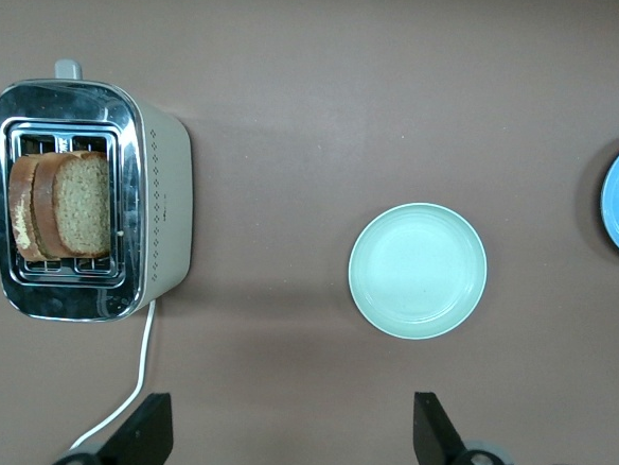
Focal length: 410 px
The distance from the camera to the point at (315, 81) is 58 centimeters.
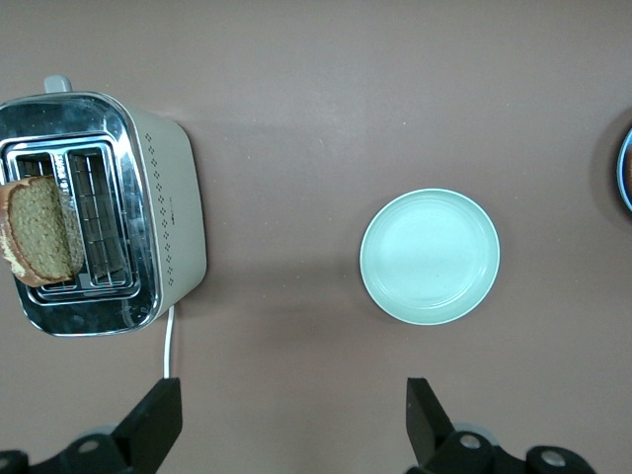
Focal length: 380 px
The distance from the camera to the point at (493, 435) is 61 centimeters.
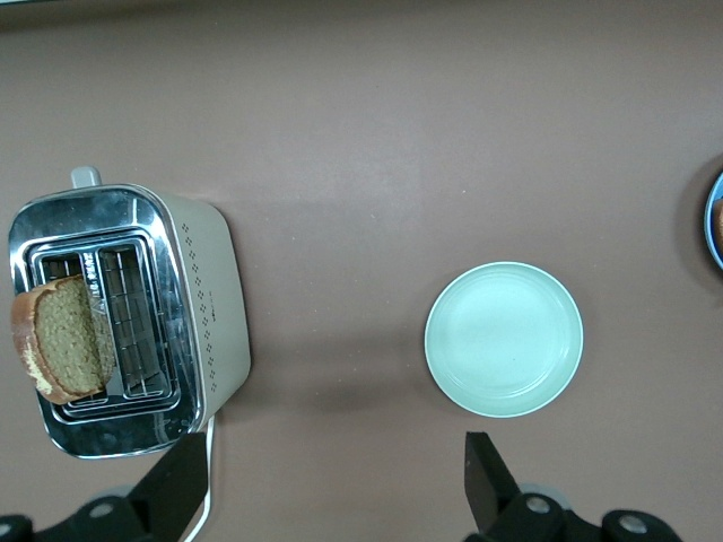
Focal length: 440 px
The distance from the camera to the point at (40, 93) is 55 centimeters.
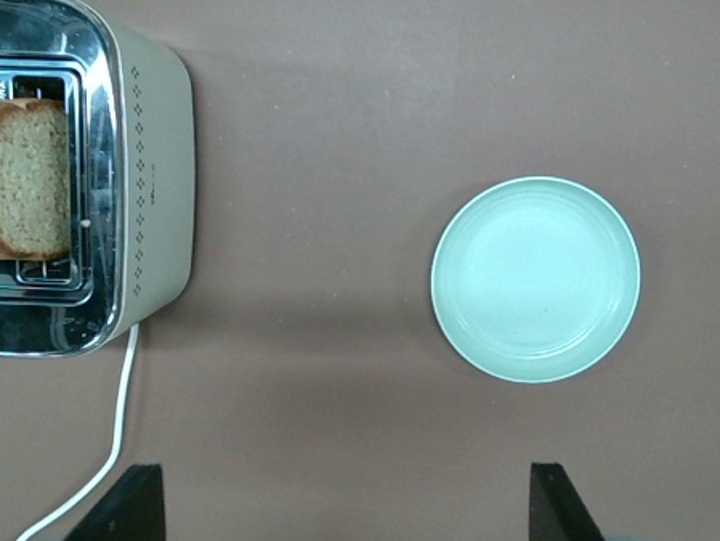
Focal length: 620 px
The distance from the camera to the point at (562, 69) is 57 centimeters.
